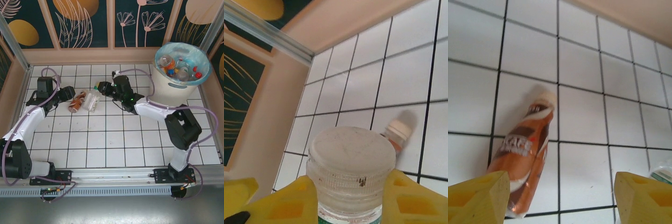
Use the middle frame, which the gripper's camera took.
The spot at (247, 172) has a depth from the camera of 58.7 cm.
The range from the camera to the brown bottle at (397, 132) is 29.6 cm.
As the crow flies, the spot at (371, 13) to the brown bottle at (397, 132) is 30.8 cm.
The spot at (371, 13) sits 47.3 cm from the camera.
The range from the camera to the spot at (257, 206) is 6.8 cm.
